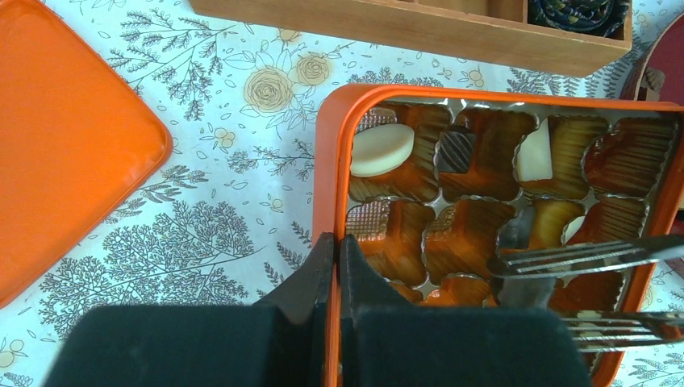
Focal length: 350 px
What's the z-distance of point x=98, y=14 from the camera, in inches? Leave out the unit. 10.8
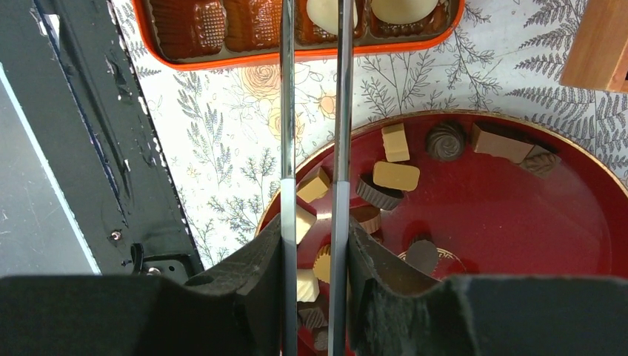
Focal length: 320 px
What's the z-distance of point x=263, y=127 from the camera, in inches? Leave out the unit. 10.2
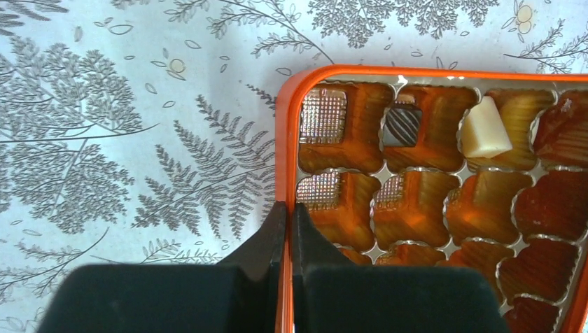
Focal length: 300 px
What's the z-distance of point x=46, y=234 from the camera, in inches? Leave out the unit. 6.9
